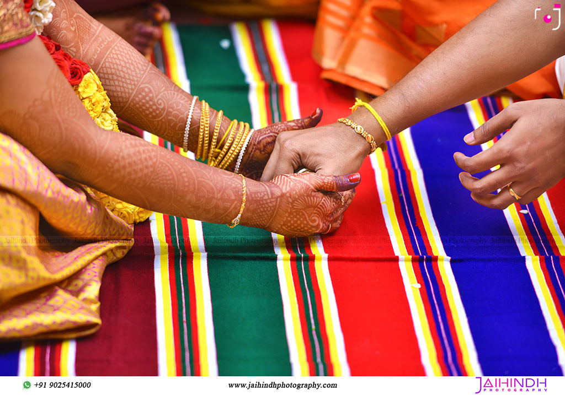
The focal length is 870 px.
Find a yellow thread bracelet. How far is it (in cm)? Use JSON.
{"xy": [374, 114], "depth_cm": 100.0}
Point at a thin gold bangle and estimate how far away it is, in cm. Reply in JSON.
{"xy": [206, 133], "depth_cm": 101.4}
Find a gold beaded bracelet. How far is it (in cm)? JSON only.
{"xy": [243, 205], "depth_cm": 91.4}
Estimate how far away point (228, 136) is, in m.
1.02
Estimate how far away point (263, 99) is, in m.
1.21
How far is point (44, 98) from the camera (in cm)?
80.8
